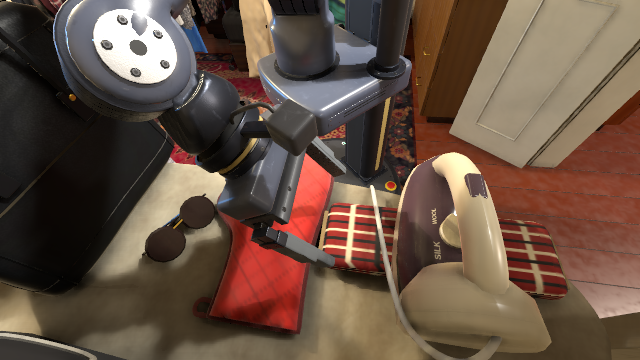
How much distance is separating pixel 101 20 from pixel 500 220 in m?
0.45

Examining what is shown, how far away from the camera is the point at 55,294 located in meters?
0.36

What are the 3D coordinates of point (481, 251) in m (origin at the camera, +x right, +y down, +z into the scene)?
(0.125, 0.056, 0.203)

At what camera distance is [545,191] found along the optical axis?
1.34 m

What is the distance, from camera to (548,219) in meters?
1.26

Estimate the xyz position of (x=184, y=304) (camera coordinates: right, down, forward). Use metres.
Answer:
(-0.186, 0.171, 0.359)

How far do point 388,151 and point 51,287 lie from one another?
1.48 metres

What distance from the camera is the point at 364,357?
309mm

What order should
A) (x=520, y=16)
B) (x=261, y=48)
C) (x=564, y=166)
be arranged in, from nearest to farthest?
(x=520, y=16) < (x=564, y=166) < (x=261, y=48)

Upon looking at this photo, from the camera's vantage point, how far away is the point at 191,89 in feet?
0.59

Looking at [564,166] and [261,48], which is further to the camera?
[261,48]

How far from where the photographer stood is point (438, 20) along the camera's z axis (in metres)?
1.36

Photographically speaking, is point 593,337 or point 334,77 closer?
point 593,337

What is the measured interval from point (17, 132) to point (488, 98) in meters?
1.59

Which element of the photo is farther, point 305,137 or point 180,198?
point 180,198

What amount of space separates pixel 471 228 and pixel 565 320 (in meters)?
0.23

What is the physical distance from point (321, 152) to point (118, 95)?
0.662ft

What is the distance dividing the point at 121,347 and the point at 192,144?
324mm

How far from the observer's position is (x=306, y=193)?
0.41 metres

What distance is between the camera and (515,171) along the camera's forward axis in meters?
1.42

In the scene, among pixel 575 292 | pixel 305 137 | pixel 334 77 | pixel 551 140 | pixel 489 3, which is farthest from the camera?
pixel 551 140

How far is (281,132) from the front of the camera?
15.6 cm

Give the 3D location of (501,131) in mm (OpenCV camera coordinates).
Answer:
(947, -253, 1363)
